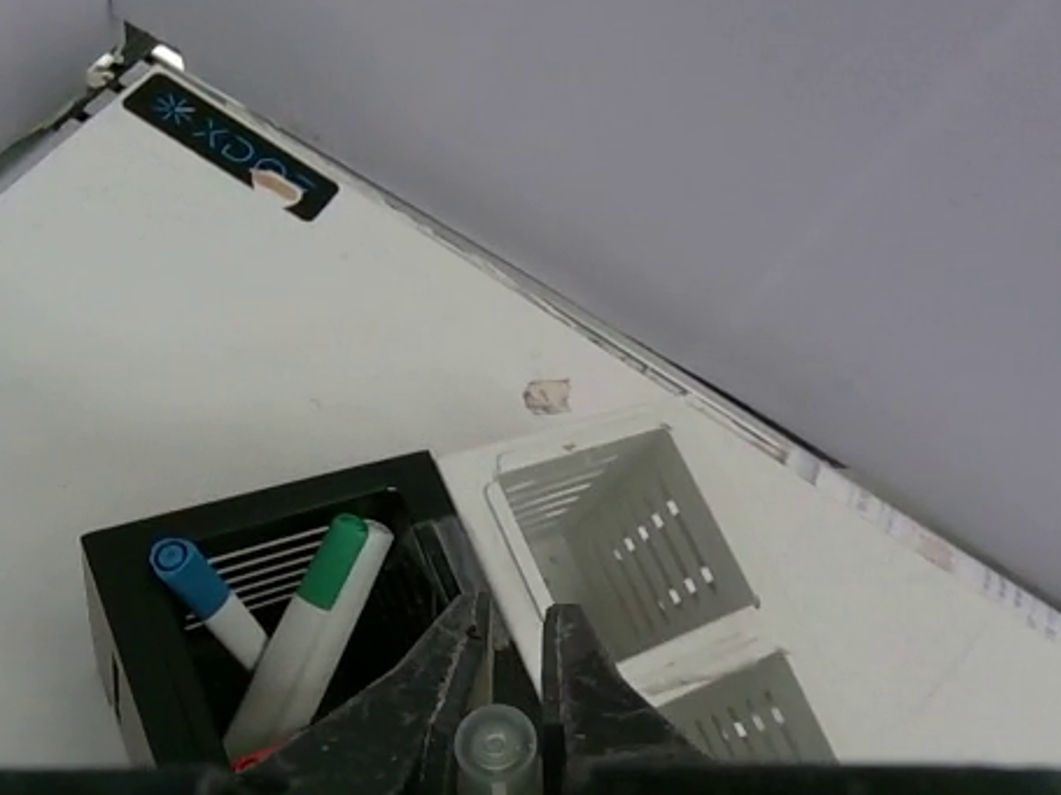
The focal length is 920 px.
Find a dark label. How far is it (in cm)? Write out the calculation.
Position in the image: (190, 120)
Opposite edges: (138, 86), (324, 206)
Apparent size = √((324 - 138)² + (206 - 86)²) = 221 px
Real size ≈ 11.2 cm
Distance from the camera = focal length · real size / apparent size = 920 · 11.2 / 221 = 46.6 cm
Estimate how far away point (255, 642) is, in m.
0.296
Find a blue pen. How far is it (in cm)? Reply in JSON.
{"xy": [180, 567], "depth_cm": 24.5}
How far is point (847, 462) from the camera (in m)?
0.580
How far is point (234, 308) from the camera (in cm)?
44.0
